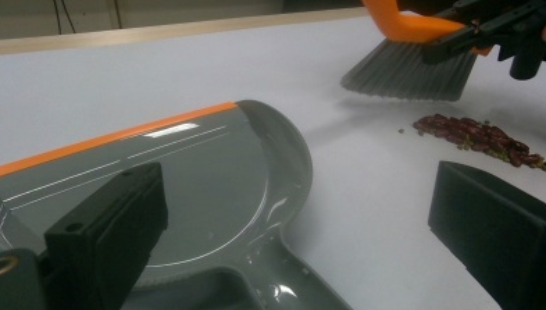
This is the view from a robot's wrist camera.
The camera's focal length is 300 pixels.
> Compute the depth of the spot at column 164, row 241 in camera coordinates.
164 mm
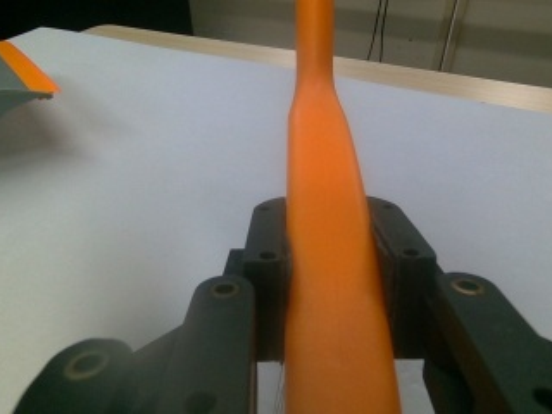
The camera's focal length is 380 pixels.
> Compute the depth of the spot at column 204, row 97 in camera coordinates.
352 mm
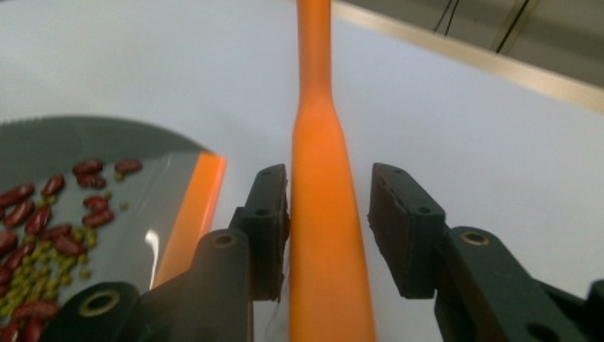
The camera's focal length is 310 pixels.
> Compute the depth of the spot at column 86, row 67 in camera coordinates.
265 mm
